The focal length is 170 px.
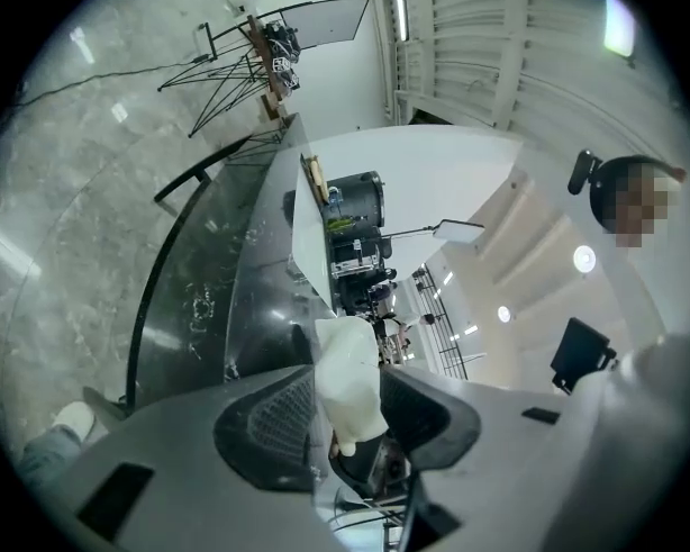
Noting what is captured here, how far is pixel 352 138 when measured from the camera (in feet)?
3.663

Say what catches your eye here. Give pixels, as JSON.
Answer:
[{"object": "soap dish", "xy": [350, 379]}]

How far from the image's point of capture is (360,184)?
1560 mm

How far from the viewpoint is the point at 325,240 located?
27.22 inches

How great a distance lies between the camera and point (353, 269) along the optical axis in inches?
26.81

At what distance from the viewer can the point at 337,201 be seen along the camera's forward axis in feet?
2.935

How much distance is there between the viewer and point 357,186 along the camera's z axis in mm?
1561

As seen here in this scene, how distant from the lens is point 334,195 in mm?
866

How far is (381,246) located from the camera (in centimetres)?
234.2
